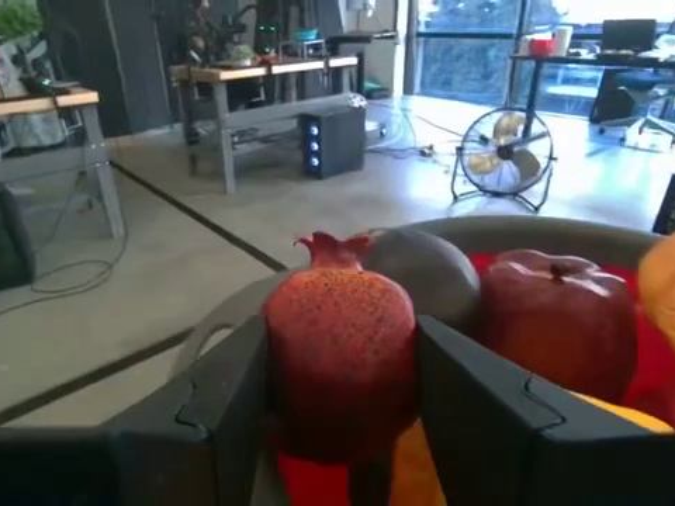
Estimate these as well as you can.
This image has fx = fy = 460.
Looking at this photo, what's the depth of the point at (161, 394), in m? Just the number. 0.065
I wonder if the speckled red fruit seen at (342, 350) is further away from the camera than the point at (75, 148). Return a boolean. False
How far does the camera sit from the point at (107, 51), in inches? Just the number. 151.2
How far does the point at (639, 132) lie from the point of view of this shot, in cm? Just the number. 411.3
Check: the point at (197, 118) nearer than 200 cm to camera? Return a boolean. False
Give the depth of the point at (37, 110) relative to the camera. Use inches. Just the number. 88.9
